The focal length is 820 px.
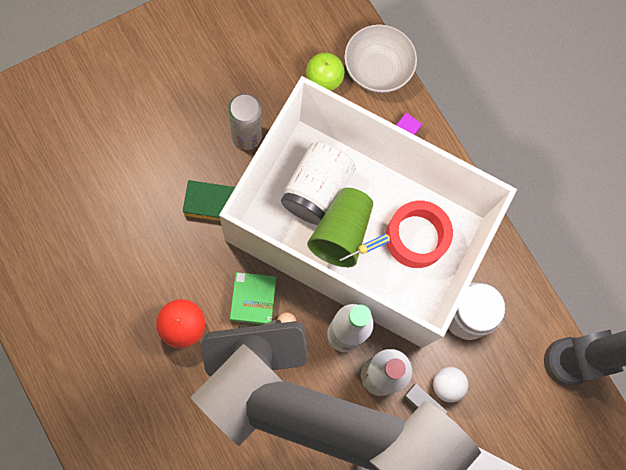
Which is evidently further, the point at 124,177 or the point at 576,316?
the point at 576,316

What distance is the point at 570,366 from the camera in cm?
131.5

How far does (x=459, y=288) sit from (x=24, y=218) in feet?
2.408

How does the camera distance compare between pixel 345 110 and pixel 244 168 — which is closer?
pixel 345 110

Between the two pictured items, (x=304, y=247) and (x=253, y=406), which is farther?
(x=304, y=247)

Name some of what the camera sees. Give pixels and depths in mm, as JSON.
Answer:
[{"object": "bottle", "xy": [386, 373], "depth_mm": 1204}, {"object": "screwdriver", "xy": [371, 245], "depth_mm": 1294}]

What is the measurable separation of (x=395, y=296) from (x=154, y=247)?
16.41 inches

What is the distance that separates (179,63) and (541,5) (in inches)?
54.08

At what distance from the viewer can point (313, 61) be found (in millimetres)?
1432

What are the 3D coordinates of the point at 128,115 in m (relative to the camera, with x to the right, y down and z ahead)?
(-0.324, -0.210, 1.447)

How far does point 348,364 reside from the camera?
136.8 cm

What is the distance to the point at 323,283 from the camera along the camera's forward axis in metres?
1.306

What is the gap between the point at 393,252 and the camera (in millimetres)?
1393

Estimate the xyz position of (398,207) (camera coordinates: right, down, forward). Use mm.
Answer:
(149, -48, 1433)

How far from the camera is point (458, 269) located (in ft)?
4.563

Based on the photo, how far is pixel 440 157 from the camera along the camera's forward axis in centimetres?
129.1

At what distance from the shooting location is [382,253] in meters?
1.412

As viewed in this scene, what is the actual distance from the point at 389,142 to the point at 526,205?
3.455 ft
